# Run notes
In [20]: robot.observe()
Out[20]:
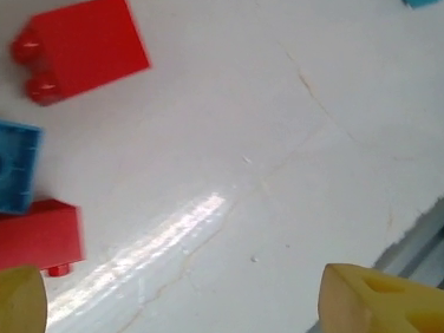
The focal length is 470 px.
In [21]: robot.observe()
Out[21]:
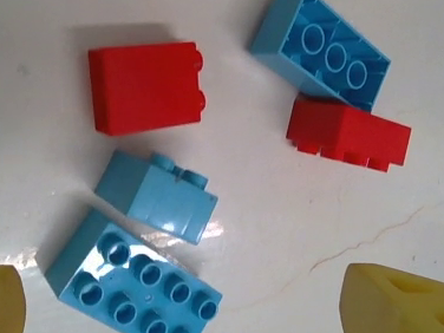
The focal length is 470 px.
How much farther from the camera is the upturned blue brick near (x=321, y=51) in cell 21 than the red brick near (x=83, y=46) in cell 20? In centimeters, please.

3.5 cm

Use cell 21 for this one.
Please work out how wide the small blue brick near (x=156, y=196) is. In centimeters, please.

2.3 cm

